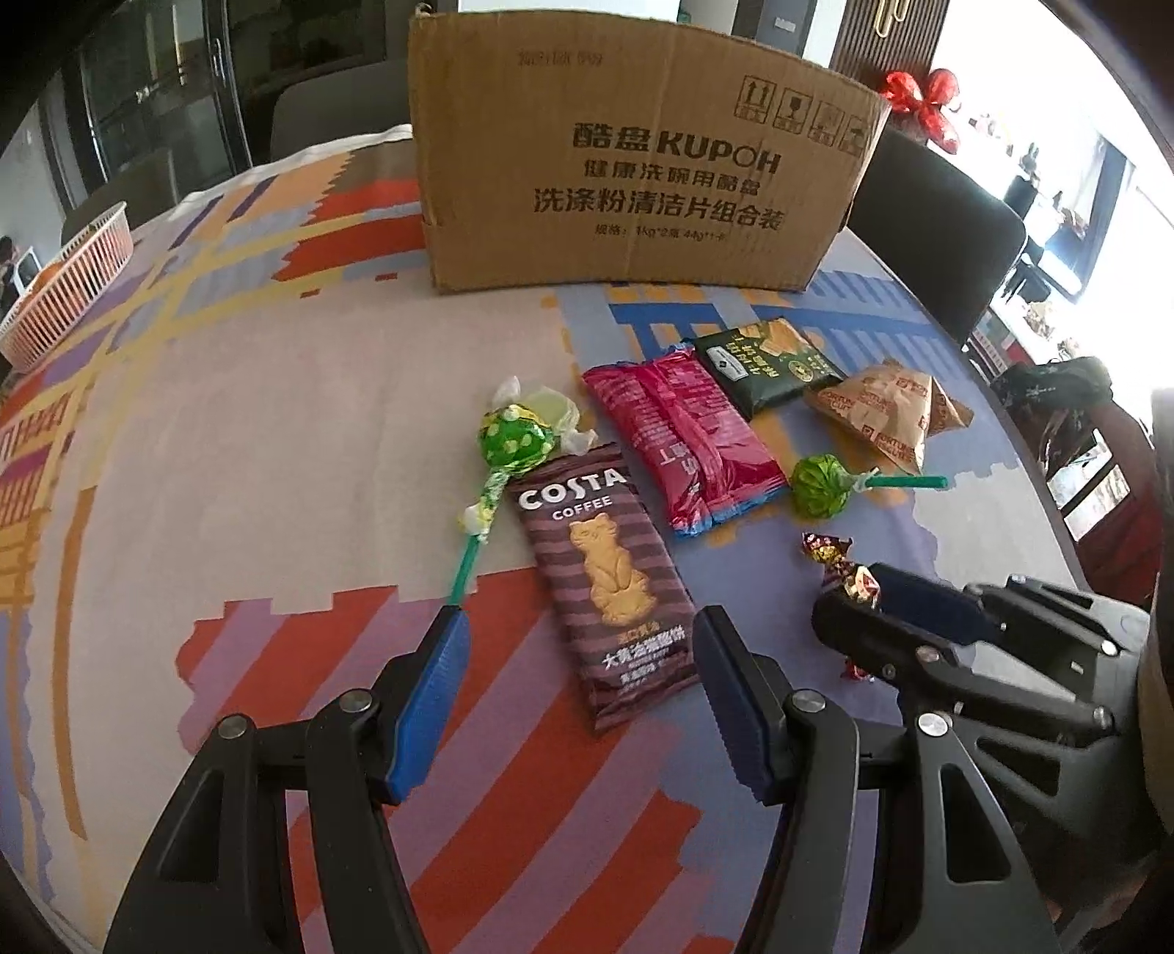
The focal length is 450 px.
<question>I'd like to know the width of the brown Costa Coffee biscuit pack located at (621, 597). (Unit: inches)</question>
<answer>That'd be about 1.6 inches.</answer>
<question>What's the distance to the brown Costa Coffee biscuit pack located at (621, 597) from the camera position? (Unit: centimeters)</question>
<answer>The brown Costa Coffee biscuit pack located at (621, 597) sits about 13.5 centimeters away.</answer>
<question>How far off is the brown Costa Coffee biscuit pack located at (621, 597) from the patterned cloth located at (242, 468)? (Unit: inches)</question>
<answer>Roughly 6.5 inches.</answer>
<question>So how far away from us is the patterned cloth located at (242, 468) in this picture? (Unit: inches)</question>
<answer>That's 6.1 inches.</answer>
